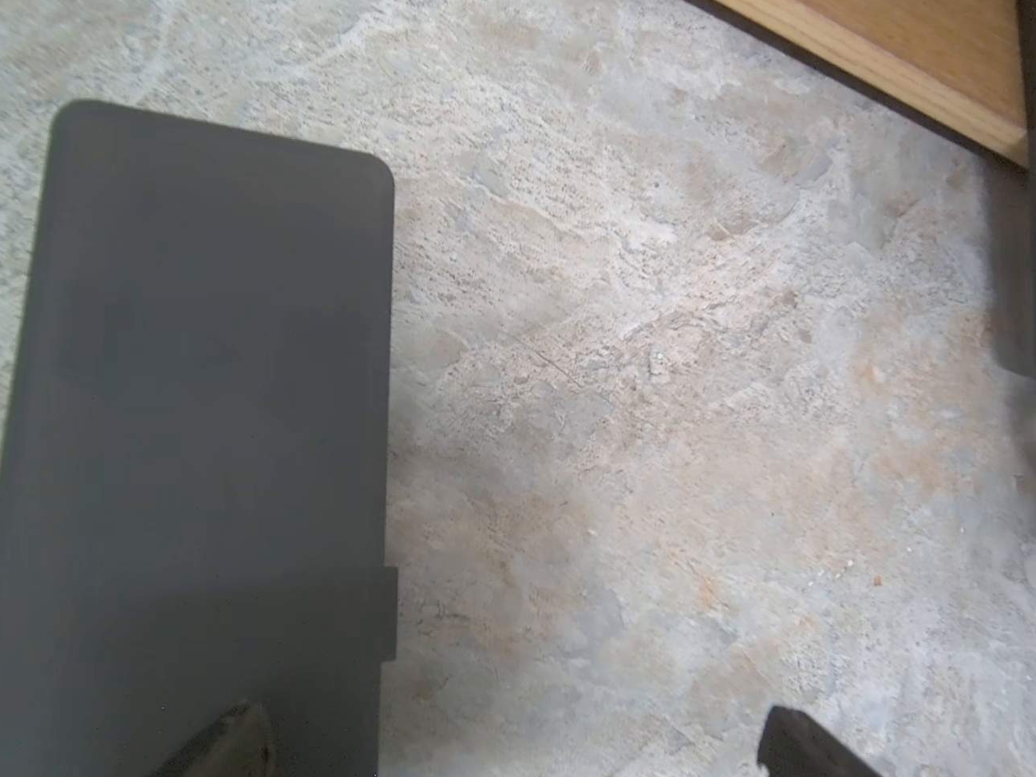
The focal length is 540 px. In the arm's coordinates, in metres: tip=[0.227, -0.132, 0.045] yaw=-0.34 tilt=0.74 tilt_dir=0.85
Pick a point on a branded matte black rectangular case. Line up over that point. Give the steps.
Branded matte black rectangular case: at (190, 582)
Where the gripper would land: (466, 673)
Offset right in the image: about -0.058 m
Offset up in the image: about 0.023 m
Image right, in the arm's axes = (cos(yaw), sin(yaw)) = (cos(-0.34), sin(-0.34)) = (0.943, -0.333)
Image up, in the arm's axes = (-sin(yaw), cos(yaw)) = (0.333, 0.943)
Move = offset right * image right + offset up * image up = -0.058 * (0.943, -0.333) + 0.023 * (0.333, 0.943) = (-0.047, 0.041) m
Goal = tip + move = (0.227, -0.132) + (-0.047, 0.041) = (0.180, -0.091) m
Distance to move = sqrt((-0.047)^2 + 0.041^2) = 0.062 m
Lined up to begin with (within 0.02 m)? 0.062 >= 0.02, so no
